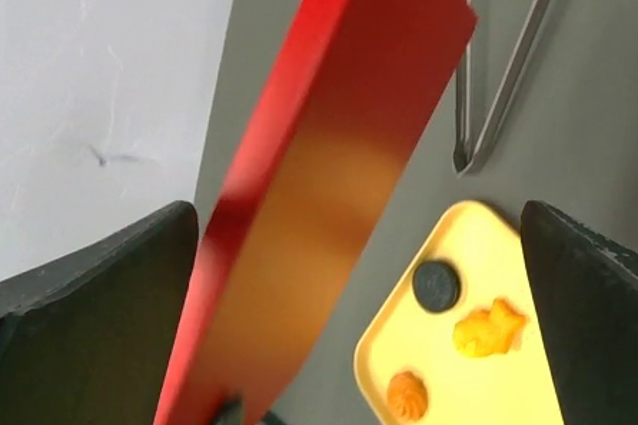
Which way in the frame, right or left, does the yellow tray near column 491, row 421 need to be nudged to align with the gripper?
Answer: left
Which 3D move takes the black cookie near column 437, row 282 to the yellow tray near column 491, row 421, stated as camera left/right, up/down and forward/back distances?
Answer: right 3.9 centimetres, down 10.2 centimetres and back 4.0 centimetres
